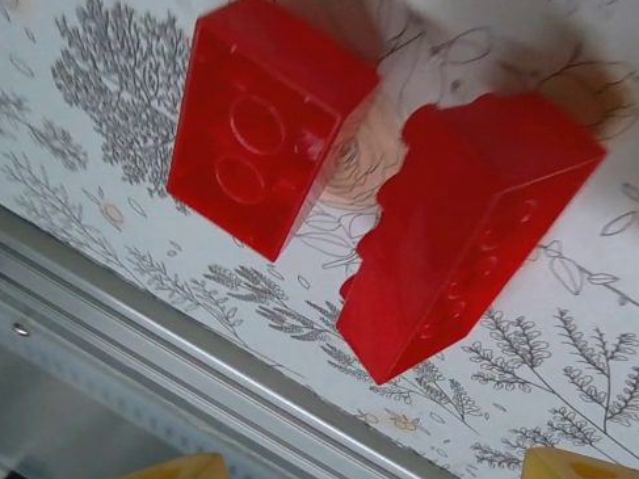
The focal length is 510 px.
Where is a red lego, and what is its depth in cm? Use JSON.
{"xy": [276, 92], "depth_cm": 9.5}
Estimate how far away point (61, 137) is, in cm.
16.6
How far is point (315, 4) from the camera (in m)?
0.105
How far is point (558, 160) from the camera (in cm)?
8.5
